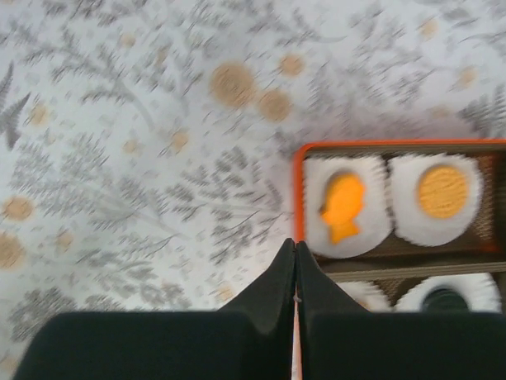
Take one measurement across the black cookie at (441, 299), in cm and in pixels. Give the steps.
Actual span ≈ 4.2 cm
Opposite edges: (423, 299), (465, 299)
Apparent span = 465 − 423 = 42 px
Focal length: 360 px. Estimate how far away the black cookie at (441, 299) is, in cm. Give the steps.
Distance = focal length × actual span / apparent span = 360 × 4.2 / 42 = 36.0 cm
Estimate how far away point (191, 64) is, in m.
0.30
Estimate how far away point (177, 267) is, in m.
0.32
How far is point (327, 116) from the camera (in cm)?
32.1
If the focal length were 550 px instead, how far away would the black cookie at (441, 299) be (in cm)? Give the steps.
Distance = focal length × actual span / apparent span = 550 × 4.2 / 42 = 55.0 cm
